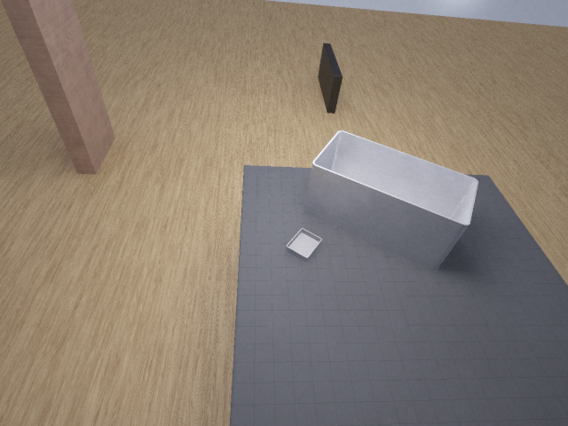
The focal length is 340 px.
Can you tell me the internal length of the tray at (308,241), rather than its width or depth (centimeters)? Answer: 7
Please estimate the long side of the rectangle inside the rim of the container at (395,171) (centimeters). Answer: 34
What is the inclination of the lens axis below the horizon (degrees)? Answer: 46
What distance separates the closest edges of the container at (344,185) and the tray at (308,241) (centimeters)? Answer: 6
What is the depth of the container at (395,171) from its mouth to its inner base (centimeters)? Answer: 15
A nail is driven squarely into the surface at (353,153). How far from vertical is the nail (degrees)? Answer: 90
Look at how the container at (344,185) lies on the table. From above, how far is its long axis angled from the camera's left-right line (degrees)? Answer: 29
